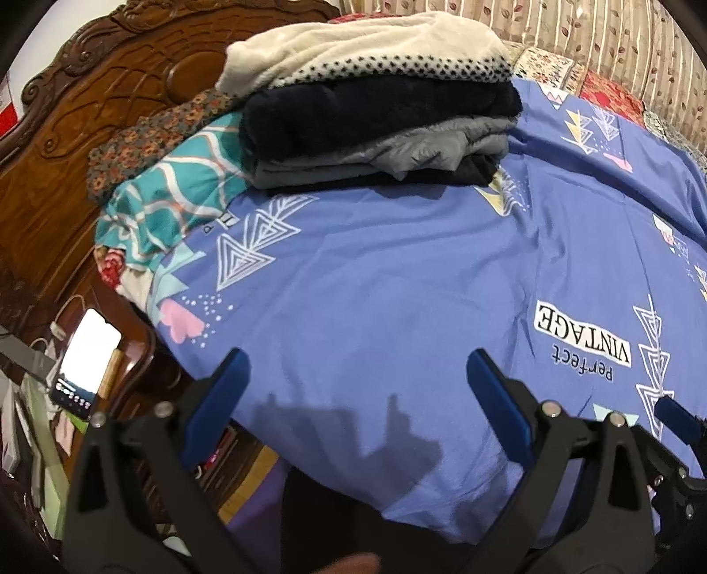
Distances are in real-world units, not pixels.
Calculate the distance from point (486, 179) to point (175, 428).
47.0 centimeters
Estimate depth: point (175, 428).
6.1 centimeters
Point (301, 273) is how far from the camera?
30.6 centimeters
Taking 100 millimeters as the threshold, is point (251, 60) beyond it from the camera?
yep
